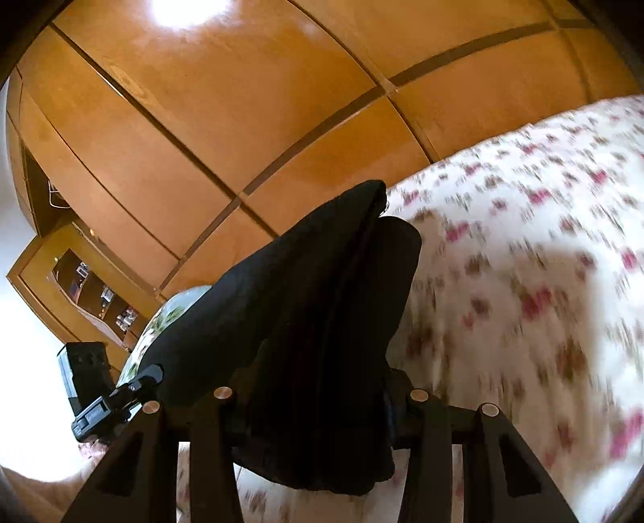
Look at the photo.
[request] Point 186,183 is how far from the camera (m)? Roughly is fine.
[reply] approximately 0.50 m
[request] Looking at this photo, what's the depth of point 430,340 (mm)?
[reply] approximately 171 mm
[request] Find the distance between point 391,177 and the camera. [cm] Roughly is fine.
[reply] approximately 40 cm
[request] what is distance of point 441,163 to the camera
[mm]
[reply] approximately 315 mm
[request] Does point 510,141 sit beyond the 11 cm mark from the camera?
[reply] yes
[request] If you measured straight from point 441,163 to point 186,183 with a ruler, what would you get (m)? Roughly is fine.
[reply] approximately 0.54 m
